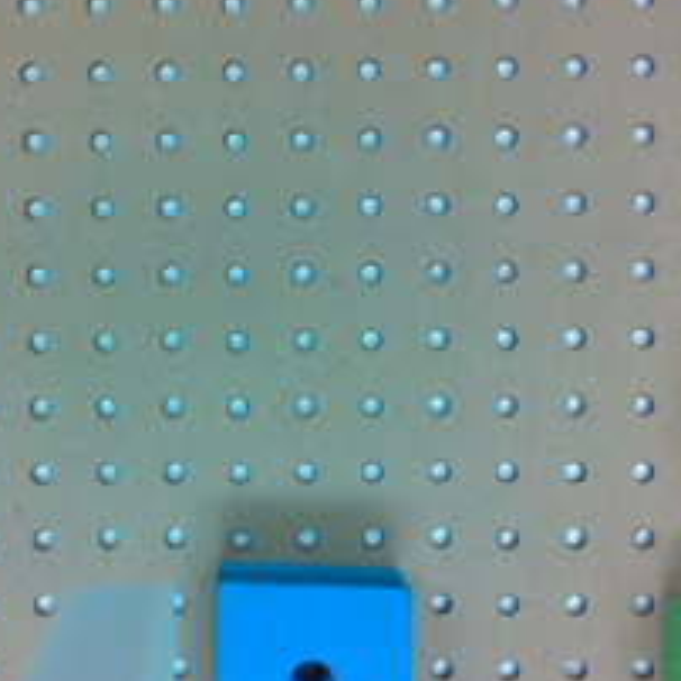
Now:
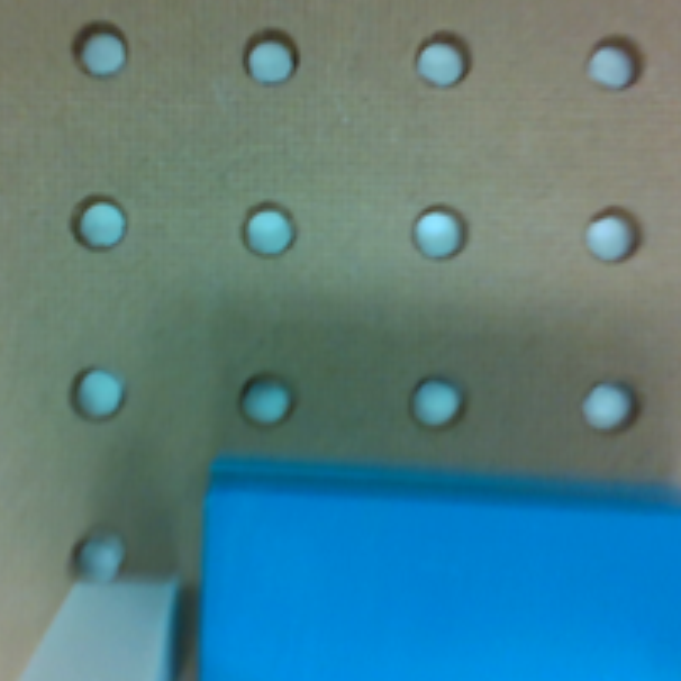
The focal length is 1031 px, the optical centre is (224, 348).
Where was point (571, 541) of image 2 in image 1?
[339, 597]
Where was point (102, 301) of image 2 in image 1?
[176, 502]
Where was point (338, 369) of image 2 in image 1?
[268, 526]
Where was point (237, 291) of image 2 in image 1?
[228, 497]
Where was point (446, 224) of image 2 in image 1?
[308, 468]
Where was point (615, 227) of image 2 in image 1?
[373, 468]
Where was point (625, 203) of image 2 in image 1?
[376, 460]
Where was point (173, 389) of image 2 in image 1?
[204, 535]
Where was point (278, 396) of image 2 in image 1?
[245, 536]
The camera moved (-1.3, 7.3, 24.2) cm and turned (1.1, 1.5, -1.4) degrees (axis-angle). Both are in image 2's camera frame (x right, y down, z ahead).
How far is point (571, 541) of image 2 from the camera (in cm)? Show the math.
Same point in image 1: (339, 597)
Lens distortion: small
Corrected for the turn = (339, 597) rotated by (-1.1, -1.5, 1.4) degrees = (306, 620)
Parallax in x = 306 − 571 = -265 px
Pixels from centre = 306 − 224 = 82 px
Depth = (focal length × move right − pixels from centre × move ahead) / parallax = (1031 × (-1.3) − 82 × 24.2) / (-265) = (-1340.3 − 1984.4) / (-265) = -3324.7 / (-265) = 12.5 cm
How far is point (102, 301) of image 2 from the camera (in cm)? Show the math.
Same point in image 1: (176, 502)
Lens distortion: small
Corrected for the turn = (176, 502) rotated by (-1.1, -1.5, 1.4) degrees = (145, 521)
Parallax in y = 521 − 301 = 220 px
Pixels from centre = 521 − 348 = 173 px
Depth = (focal length × move down − pixels from centre × move ahead) / parallax = (1031 × 7.3 − 173 × 24.2) / 220 = (7526.3 − 4186.6) / 220 = 3339.7 / 220 = 15.2 cm
